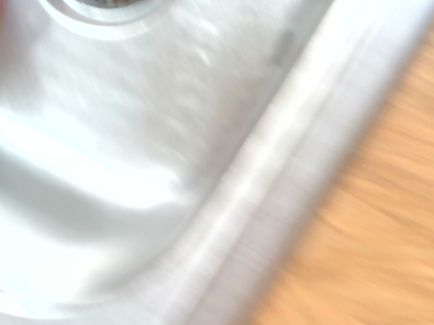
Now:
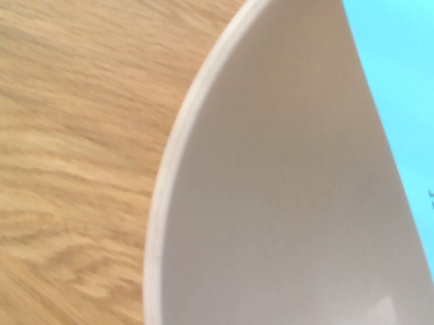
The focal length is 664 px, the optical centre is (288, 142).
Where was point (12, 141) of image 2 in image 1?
[399, 253]
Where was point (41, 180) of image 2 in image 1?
[418, 284]
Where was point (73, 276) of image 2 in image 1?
out of view
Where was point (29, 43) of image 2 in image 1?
[419, 182]
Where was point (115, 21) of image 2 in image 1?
out of view
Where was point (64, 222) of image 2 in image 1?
[433, 317]
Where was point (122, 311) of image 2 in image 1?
out of view
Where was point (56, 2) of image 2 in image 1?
out of view
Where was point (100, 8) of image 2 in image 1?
out of view
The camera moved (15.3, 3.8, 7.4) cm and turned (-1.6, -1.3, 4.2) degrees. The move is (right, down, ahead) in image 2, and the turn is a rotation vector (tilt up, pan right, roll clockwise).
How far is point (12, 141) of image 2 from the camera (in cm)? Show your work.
In image 1: (399, 253)
Lens distortion: small
Corrected for the turn = (399, 253) rotated by (1.6, 1.3, -4.2) degrees = (421, 225)
Disparity in x = 421 - 12 = 409 px
Pixels from centre = 421 - 288 = 133 px
Depth = (focal length * move right - pixels from centre * move ahead) / disparity = (664 * 15.3 - 133 * 7.4) / 409 = (10159.2 - 984.2) / 409 = 9175 / 409 = 22.4 cm
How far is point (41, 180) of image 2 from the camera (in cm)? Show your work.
In image 1: (418, 284)
Lens distortion: small
Corrected for the turn = (418, 284) rotated by (1.6, 1.3, -4.2) degrees = (442, 255)
Disparity in x = 442 - 41 = 401 px
Pixels from centre = 442 - 288 = 154 px
Depth = (focal length * move right - pixels from centre * move ahead) / disparity = (664 * 15.3 - 154 * 7.4) / 401 = (10159.2 - 1139.6) / 401 = 9019.6 / 401 = 22.5 cm
